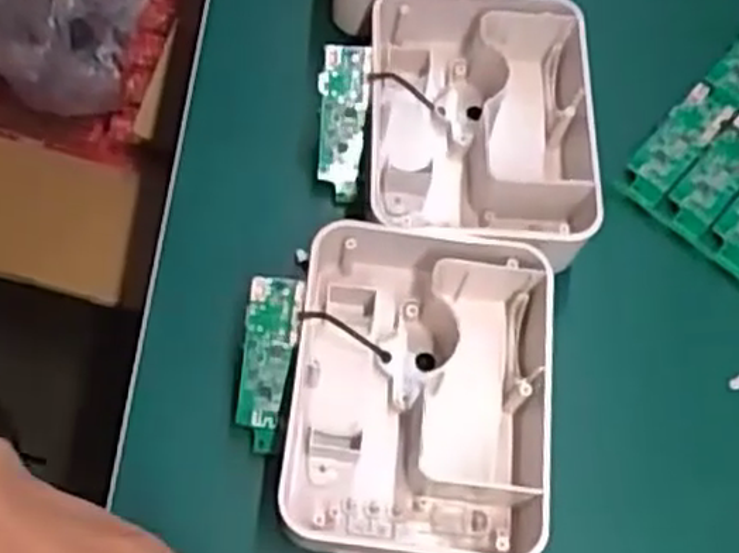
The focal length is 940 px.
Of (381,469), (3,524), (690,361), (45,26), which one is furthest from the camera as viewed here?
(45,26)

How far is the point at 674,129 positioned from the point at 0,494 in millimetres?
344

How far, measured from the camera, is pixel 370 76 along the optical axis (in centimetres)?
42.6

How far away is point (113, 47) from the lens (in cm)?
103.5

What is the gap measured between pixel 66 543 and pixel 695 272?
29.8cm

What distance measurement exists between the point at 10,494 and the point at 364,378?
0.491ft

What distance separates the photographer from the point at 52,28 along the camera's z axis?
3.169ft

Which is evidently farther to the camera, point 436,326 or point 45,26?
point 45,26

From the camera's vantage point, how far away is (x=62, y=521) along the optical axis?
0.31 meters

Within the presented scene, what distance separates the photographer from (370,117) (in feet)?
1.42

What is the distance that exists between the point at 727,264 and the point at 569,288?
0.237 feet

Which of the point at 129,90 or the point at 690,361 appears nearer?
the point at 690,361

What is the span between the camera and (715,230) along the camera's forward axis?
1.475 ft

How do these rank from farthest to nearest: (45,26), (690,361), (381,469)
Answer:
1. (45,26)
2. (690,361)
3. (381,469)

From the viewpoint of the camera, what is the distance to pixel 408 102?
455 millimetres

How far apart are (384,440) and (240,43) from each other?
0.887 ft

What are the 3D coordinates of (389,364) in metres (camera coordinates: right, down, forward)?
(0.008, 0.037, 0.406)

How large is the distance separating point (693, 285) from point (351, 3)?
20.6cm

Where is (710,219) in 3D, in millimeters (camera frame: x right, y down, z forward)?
(158, -27, 452)

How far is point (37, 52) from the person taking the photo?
3.191 feet

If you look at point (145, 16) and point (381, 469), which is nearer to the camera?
point (381, 469)

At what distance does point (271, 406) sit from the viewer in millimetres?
383

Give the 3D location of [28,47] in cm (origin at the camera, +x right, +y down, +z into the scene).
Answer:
(-36.3, -24.4, 97.6)
